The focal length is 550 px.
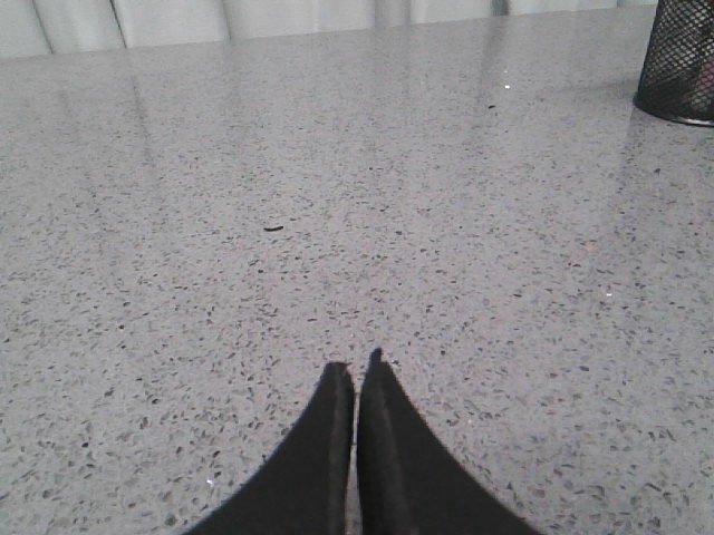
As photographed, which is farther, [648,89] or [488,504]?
[648,89]

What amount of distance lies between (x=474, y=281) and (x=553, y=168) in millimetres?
113

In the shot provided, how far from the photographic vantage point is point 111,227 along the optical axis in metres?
0.263

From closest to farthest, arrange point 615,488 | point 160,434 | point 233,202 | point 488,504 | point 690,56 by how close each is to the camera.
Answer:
point 488,504
point 615,488
point 160,434
point 233,202
point 690,56

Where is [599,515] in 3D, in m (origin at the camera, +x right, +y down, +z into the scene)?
(0.059, 0.067, 0.135)

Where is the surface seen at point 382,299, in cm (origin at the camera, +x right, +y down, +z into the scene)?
(0.9, 2.2, 20.9)

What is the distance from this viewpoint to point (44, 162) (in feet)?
1.099

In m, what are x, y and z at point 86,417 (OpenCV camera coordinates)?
(-0.083, 0.053, 0.168)

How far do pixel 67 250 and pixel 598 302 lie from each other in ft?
0.738

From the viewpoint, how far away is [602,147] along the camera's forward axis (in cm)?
31.4

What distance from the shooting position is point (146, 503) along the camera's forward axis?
144 millimetres

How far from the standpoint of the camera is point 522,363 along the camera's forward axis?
7.00 inches

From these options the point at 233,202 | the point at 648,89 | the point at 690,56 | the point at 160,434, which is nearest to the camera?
the point at 160,434

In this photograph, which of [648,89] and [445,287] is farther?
[648,89]

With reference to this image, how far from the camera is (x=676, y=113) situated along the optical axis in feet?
1.108

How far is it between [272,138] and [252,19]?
293 mm

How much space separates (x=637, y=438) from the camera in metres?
0.153

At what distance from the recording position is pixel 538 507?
138 millimetres

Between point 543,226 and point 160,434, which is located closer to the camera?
point 160,434

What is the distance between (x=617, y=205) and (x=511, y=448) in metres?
0.153

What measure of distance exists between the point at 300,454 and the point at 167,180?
259mm

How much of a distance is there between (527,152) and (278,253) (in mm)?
162

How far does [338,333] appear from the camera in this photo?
194 mm
